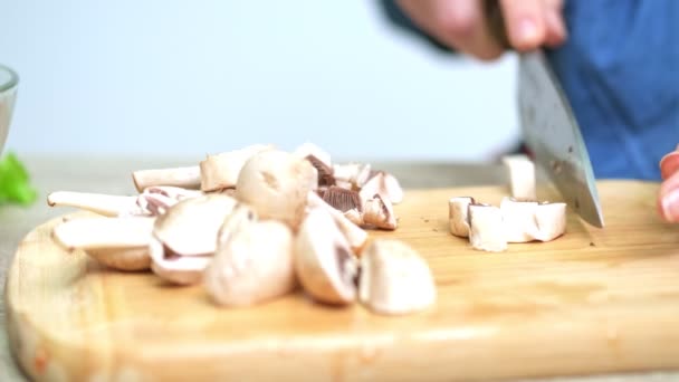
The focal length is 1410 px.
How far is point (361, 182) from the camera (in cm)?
80.2
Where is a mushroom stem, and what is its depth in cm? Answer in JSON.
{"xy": [96, 202], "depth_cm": 72.3}
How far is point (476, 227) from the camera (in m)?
0.719
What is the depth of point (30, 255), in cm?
70.6
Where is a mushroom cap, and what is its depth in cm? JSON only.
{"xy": [325, 259], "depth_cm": 61.2}
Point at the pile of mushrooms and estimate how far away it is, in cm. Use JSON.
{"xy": [259, 230], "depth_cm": 62.0}
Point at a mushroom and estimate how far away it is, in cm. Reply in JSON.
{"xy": [108, 239], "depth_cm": 65.7}
